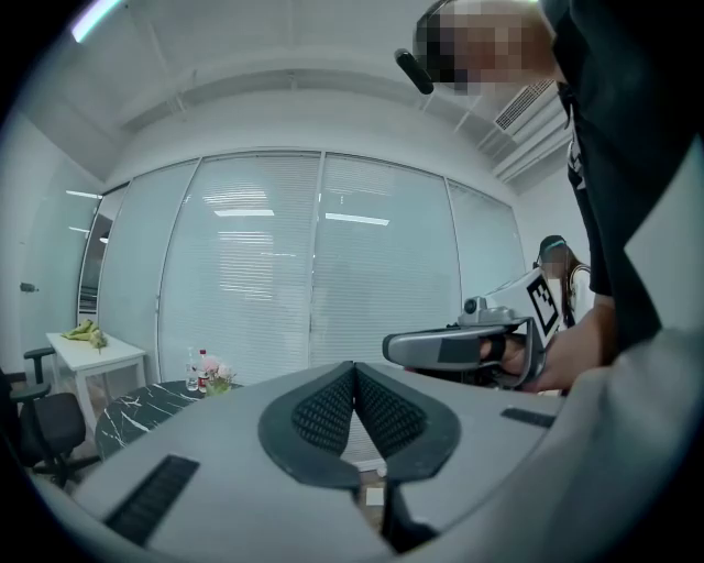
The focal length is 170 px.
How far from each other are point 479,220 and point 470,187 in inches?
15.20

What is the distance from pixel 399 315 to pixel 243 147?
1849 mm

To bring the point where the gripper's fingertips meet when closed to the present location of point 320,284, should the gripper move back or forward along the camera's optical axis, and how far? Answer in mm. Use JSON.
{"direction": "forward", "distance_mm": 896}

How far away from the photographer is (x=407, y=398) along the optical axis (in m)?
0.063

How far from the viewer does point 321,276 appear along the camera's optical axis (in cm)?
101.4

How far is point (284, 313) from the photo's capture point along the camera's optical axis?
0.952m

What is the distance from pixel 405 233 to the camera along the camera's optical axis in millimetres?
1155

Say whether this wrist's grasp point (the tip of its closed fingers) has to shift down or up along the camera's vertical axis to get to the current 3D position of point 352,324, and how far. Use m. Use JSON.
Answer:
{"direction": "down", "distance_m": 0.220}

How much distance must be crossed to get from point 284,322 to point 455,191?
183.0 centimetres

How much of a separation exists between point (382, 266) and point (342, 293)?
12.49 inches

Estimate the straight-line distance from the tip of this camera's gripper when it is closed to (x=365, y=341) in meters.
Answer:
0.947

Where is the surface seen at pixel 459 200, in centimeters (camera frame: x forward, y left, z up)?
(131.3, -101.6, 75.6)

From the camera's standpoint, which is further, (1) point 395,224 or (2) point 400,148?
(2) point 400,148

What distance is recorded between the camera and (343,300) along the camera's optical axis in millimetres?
1014

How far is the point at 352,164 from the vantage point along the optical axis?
3.894 ft

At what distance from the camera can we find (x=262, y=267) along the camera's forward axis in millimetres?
972

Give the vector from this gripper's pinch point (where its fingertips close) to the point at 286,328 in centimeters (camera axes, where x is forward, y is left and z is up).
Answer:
(83.1, 39.8, -23.4)

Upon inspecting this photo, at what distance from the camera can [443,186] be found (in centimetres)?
131.1

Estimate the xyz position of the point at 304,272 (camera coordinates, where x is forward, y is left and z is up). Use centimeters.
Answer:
(100.5, 29.2, 5.3)

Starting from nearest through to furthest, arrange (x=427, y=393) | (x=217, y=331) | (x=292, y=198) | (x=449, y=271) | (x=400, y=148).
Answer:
(x=427, y=393) → (x=217, y=331) → (x=292, y=198) → (x=449, y=271) → (x=400, y=148)

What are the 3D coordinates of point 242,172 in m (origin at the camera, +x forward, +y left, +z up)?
(1.043, 0.868, 0.869)

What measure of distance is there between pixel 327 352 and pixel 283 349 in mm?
268

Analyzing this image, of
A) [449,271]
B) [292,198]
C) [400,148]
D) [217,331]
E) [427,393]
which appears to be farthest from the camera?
[400,148]

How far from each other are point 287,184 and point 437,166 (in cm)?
139.8

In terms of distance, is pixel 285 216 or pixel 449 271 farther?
pixel 449 271

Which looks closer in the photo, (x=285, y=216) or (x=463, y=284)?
(x=285, y=216)

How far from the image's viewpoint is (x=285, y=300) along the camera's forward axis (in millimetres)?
965
